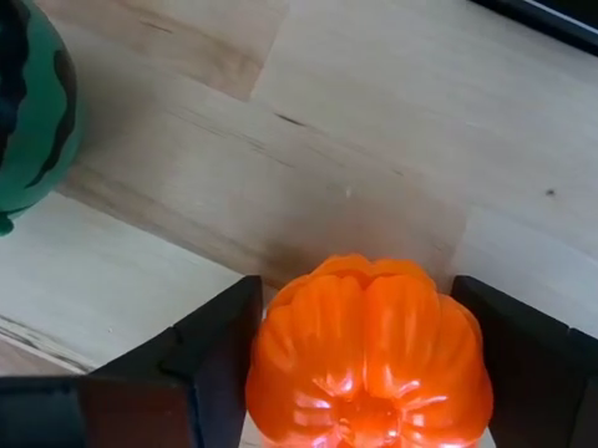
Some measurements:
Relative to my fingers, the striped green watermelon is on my left.
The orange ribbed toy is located 3.6 cm from the end effector's fingertips.
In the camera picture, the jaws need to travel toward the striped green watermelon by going up.
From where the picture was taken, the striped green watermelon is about 7.1 cm away.
